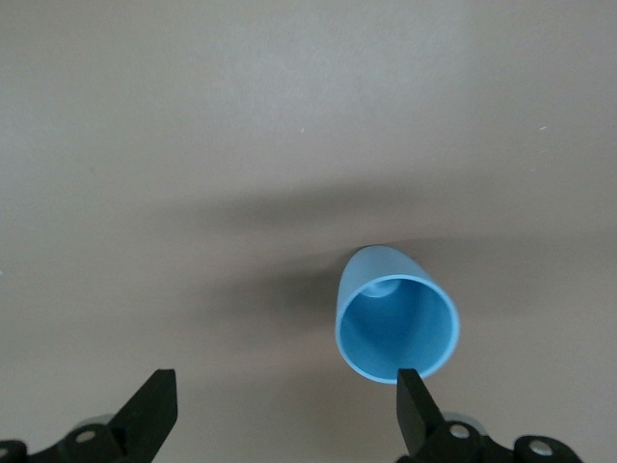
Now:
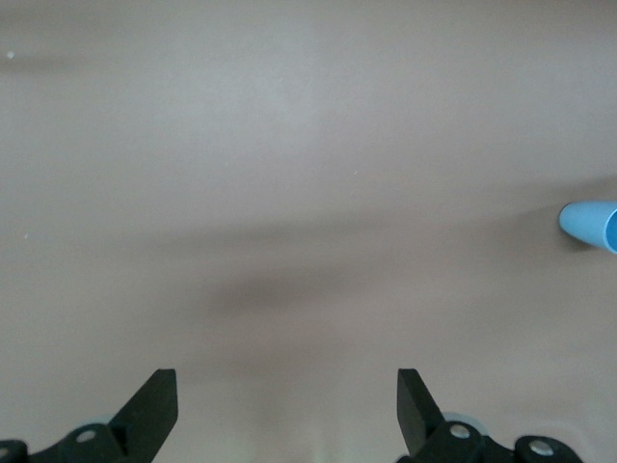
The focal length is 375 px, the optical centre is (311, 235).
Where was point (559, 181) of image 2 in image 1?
out of view
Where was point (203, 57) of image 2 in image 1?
out of view
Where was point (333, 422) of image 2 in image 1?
out of view
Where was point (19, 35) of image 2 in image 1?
out of view
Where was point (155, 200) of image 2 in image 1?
[185, 209]
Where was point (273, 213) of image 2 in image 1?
[389, 221]
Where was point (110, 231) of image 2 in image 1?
[119, 263]
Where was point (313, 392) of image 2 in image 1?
out of view
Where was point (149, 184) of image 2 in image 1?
[173, 183]
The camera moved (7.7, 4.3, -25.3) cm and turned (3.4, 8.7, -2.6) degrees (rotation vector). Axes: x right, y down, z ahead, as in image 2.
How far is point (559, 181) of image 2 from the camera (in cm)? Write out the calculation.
Match in image 1: out of view, so can't triangulate
Depth by eye ≈ 62.4 cm
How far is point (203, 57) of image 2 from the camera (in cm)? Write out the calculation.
Match in image 1: out of view, so can't triangulate
Depth by eye ≈ 51.5 cm
